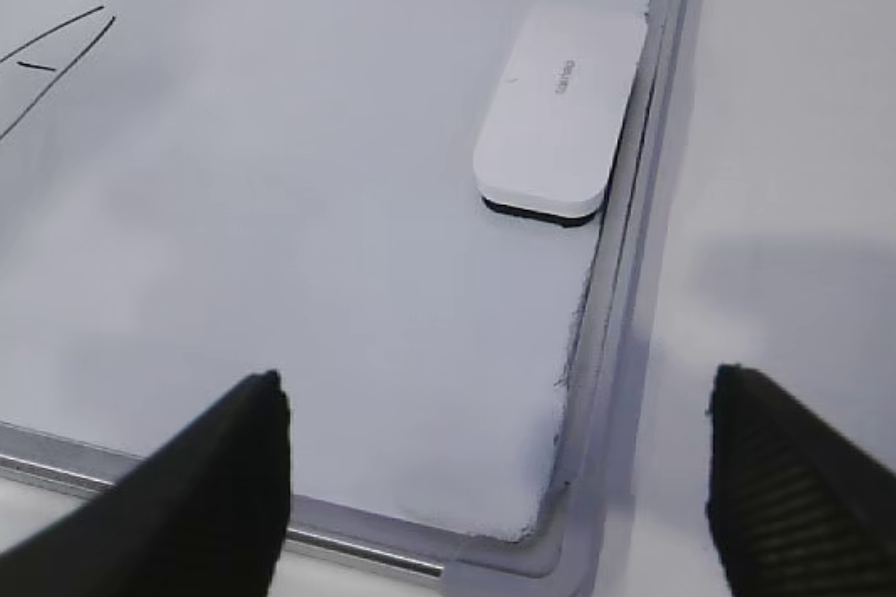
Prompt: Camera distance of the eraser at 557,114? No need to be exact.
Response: Approx. 38cm

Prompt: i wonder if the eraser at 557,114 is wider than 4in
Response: No

